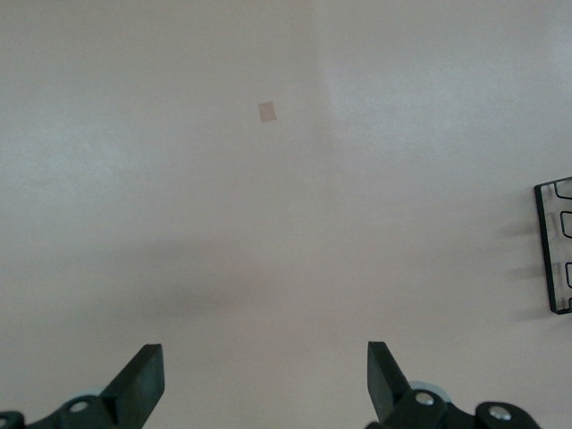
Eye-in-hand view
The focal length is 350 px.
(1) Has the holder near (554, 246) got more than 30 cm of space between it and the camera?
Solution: yes
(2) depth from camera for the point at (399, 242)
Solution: 0.575 m
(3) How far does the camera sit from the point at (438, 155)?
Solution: 0.557 m
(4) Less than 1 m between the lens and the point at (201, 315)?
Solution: yes
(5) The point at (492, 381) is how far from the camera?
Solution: 0.607 m
